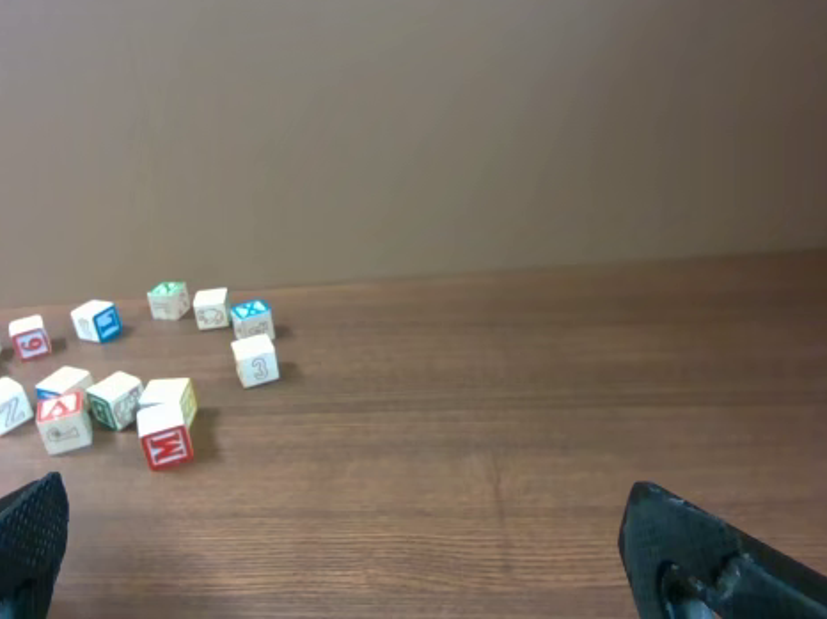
Prompt: Which side would I find the bird cube at (63, 423) on relative to my fingers, left or right?
Response: Left

